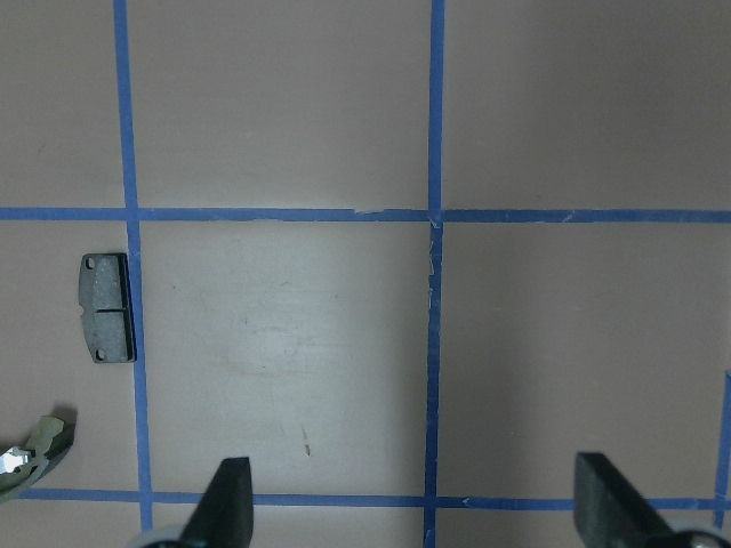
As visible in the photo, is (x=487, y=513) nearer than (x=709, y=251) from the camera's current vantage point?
No

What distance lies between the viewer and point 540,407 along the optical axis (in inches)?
17.11

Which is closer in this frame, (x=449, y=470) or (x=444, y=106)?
(x=444, y=106)

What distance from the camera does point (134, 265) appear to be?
426mm

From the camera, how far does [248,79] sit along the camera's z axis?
407mm

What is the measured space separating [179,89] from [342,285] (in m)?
0.197

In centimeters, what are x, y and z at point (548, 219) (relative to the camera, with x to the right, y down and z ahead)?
(14.1, -4.4, 41.5)

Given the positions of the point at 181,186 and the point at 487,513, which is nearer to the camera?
the point at 181,186

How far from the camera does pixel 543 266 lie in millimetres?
420

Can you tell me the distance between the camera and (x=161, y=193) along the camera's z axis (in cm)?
41.9

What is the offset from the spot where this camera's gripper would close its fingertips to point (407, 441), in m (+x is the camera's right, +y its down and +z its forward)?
(0.020, 0.080, 0.280)

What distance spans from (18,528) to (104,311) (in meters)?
0.217

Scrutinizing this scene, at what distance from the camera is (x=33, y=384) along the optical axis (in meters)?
0.441

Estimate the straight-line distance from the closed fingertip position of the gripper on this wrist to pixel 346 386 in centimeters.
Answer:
27.9

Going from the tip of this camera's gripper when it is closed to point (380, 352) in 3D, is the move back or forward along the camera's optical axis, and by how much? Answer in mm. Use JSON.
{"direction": "forward", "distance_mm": 271}

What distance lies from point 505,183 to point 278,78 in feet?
0.633

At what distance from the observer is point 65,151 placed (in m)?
0.417

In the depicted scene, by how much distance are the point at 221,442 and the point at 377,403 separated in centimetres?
13.6

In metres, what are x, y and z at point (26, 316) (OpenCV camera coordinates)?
(-0.281, 0.033, 0.434)

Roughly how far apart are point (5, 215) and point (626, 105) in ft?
1.625

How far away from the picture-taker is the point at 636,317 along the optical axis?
42.3cm

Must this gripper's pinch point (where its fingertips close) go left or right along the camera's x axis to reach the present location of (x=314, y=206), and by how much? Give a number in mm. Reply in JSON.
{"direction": "left", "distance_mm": 55}

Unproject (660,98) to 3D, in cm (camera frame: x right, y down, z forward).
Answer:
(22.2, -13.5, 40.2)

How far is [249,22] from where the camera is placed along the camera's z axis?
1.317ft

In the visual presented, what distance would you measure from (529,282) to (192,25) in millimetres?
328
